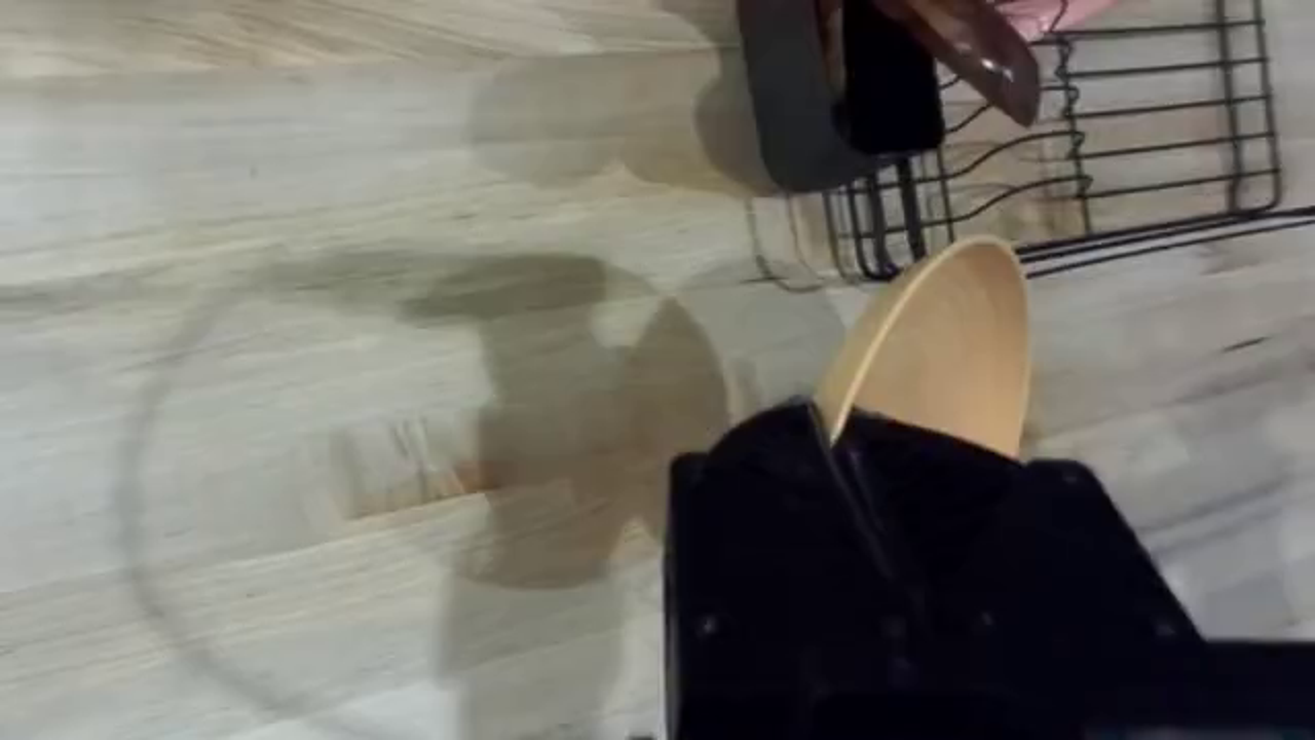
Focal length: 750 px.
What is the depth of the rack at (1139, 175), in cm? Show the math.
Actual span ≈ 15.5 cm
Edges: (1036, 44), (1080, 266)
Span in pixels = sqrt((1080 - 1036)^2 + (266 - 44)^2) = 226 px
Distance = focal length * actual span / span in pixels = 750 * 15.5 / 226 = 51.4 cm
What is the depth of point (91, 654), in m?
0.346
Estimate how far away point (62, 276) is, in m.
0.344
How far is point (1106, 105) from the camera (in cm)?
53.0
